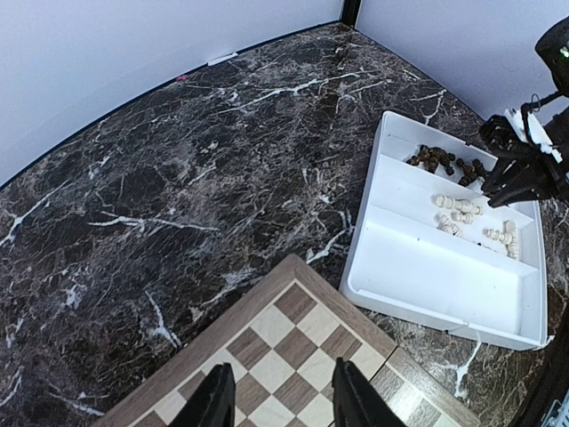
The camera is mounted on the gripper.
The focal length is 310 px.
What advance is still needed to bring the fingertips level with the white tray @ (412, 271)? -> ~0.206m
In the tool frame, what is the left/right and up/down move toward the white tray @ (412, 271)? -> 0.151m to the right and 0.103m down
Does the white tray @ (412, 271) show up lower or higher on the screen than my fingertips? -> higher
